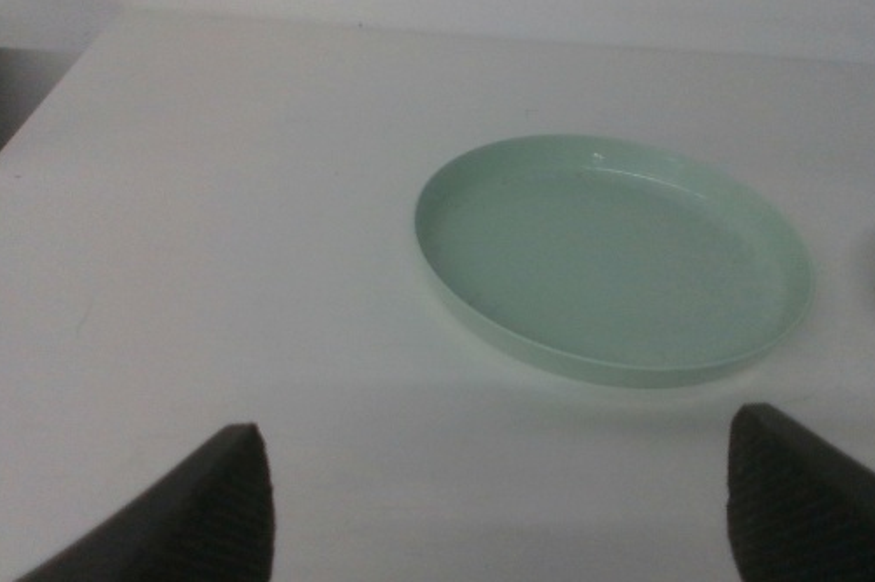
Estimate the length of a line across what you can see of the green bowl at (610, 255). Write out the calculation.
True size ≈ 18.1 cm
Edges: (416, 214), (803, 310)
Size in pixels = √((803 - 416)² + (310 - 214)²) = 399 px
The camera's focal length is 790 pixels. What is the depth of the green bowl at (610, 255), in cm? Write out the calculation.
Distance from the camera = focal length × true size / size in pixels = 790 × 18.1 / 399 = 35.8 cm
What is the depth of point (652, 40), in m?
0.610
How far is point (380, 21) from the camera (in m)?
0.596
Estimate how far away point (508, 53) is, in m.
0.590
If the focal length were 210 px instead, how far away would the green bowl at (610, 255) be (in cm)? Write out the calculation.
Distance from the camera = focal length × true size / size in pixels = 210 × 18.1 / 399 = 9.5 cm
